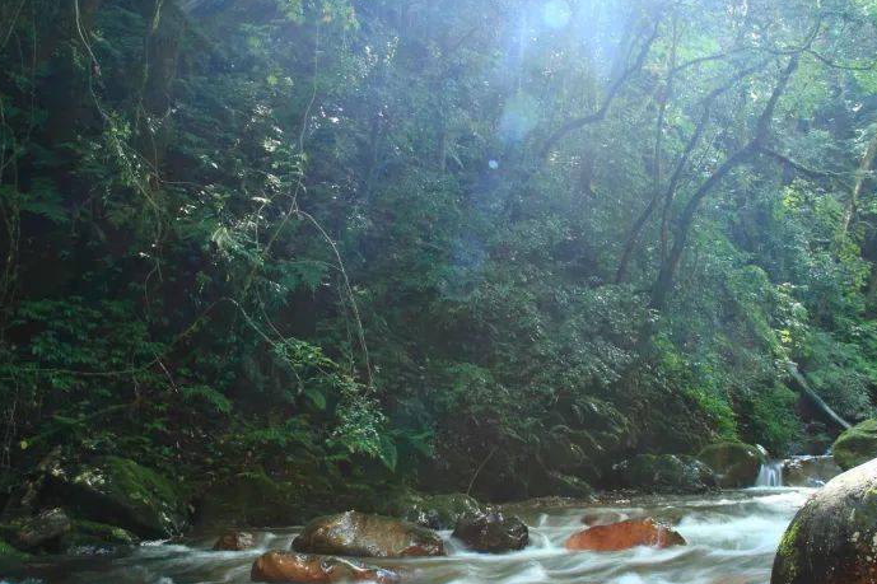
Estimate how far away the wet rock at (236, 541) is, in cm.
763.7
